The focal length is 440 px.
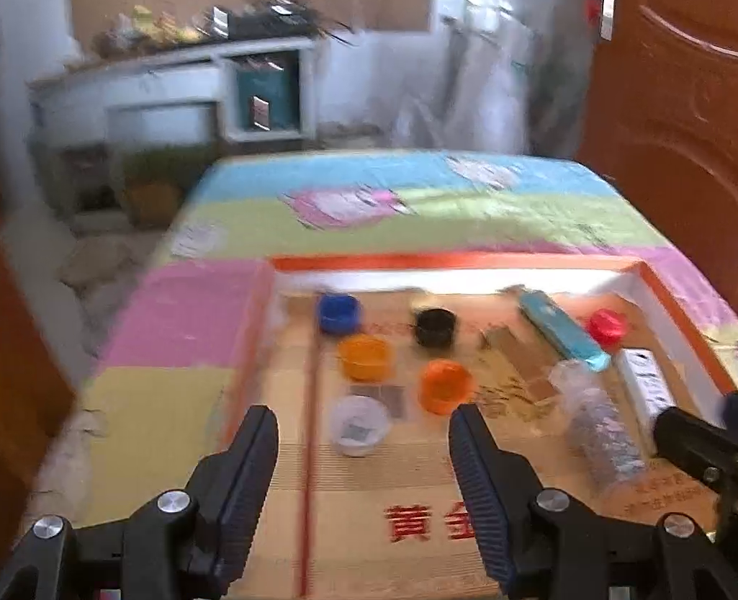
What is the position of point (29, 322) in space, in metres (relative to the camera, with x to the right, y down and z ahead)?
(-0.199, 0.013, 0.203)

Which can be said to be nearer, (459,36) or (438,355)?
(438,355)

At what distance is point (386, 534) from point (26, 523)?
0.197 m

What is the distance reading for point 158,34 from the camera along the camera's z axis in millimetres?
1625

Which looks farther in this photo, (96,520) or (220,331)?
(220,331)

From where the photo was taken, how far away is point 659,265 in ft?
1.237

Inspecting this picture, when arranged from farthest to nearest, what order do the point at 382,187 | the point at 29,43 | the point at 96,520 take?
the point at 29,43, the point at 382,187, the point at 96,520

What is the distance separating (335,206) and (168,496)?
0.404 meters

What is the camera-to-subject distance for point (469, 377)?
239 mm

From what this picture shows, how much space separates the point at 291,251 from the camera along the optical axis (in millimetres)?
383

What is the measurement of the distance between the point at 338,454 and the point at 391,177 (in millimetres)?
381

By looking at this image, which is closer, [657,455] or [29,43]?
[657,455]

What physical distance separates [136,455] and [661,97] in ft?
3.137

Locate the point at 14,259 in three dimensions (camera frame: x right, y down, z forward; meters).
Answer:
(-1.690, -0.194, 1.607)

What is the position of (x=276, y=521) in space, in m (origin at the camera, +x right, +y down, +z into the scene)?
(-0.043, 0.104, 0.185)

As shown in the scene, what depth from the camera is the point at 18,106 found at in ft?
5.697

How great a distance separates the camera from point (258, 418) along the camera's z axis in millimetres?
109

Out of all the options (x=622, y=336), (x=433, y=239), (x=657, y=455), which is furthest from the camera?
(x=433, y=239)

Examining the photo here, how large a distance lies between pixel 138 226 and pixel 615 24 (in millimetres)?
1893

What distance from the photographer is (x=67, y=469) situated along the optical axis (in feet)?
0.634

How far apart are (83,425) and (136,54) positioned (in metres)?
1.649

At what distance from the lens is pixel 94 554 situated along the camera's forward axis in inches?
2.40

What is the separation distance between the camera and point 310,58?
1.413 metres
